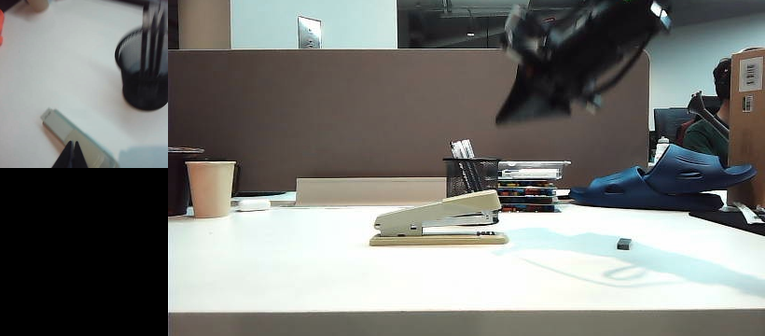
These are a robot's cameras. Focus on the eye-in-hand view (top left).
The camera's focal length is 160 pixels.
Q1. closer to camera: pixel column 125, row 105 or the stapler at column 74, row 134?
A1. the stapler at column 74, row 134

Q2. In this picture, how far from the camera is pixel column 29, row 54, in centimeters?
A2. ~44.3cm

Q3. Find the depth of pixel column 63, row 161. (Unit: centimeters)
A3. ~8.0cm

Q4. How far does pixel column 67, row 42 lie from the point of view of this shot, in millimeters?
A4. ~422mm

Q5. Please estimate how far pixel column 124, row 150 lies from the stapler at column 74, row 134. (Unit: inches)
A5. ~3.4in

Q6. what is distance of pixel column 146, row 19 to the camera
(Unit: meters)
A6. ~0.220m

